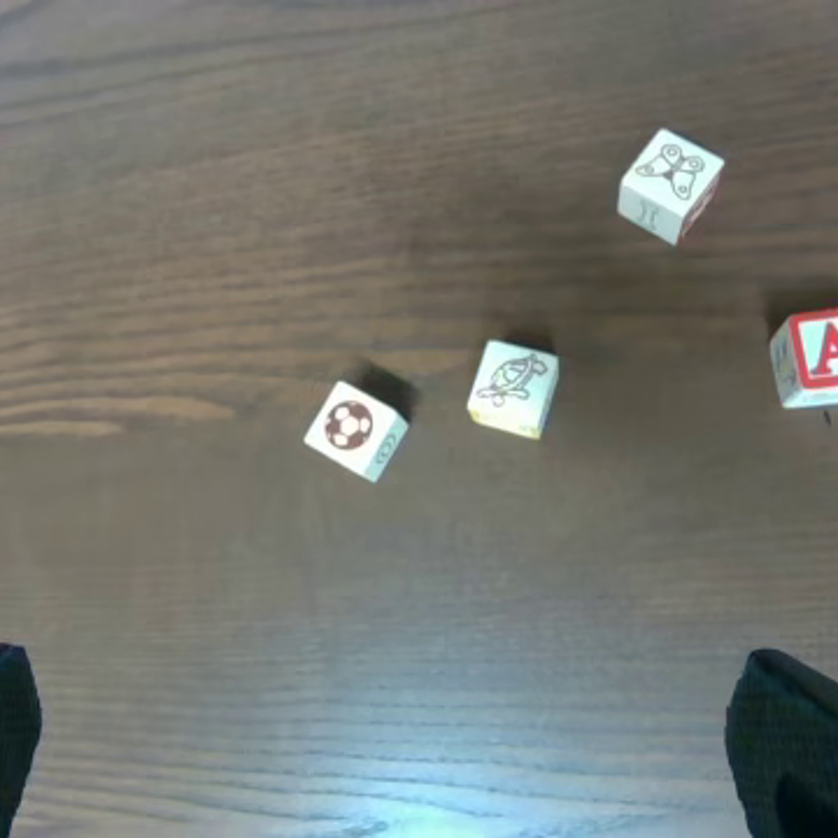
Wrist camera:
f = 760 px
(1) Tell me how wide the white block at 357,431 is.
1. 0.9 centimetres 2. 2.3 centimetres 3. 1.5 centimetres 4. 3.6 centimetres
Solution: 4
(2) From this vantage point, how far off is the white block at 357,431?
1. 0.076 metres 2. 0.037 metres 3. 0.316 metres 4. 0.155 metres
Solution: 3
